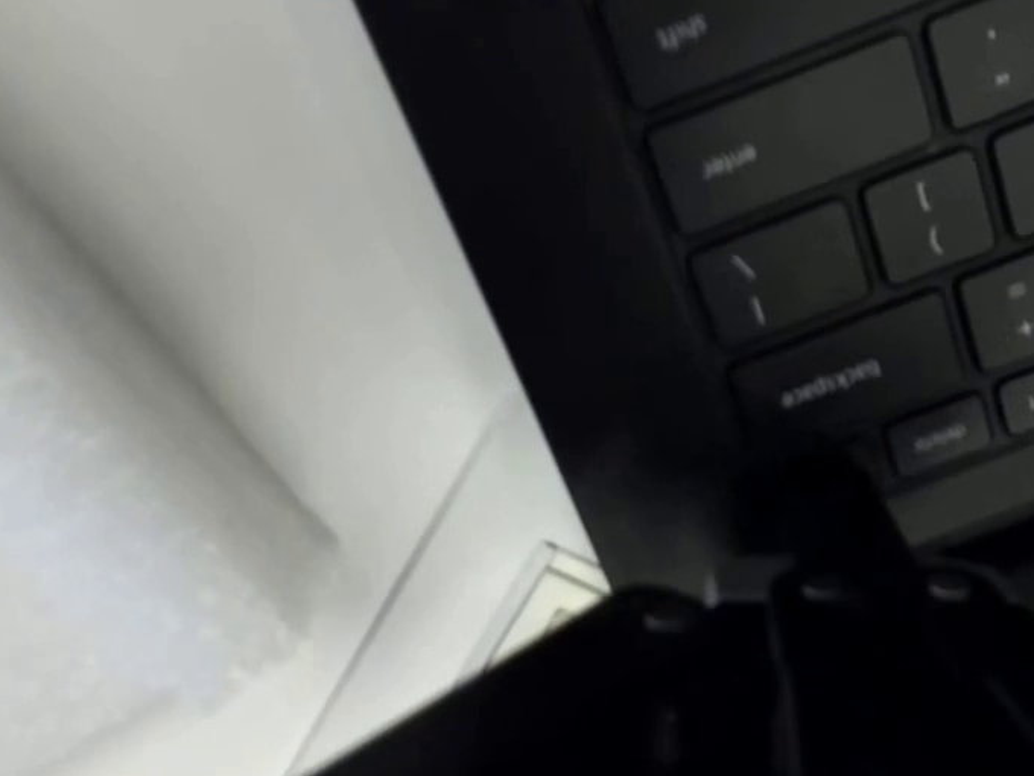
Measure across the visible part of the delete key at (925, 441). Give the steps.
Real size ≈ 1.6 cm
Edge pixels: (891, 455), (988, 418)
Size in pixels = √((988 - 891)² + (455 - 418)²) = 104 px
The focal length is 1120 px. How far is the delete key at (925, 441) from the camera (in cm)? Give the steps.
Depth = focal length · real size / size in pixels = 1120 · 1.6 / 104 = 17.2 cm
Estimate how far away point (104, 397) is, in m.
0.145
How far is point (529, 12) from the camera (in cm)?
14.2
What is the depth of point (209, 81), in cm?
15.2
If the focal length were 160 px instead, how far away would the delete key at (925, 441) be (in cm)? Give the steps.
Depth = focal length · real size / size in pixels = 160 · 1.6 / 104 = 2.5 cm
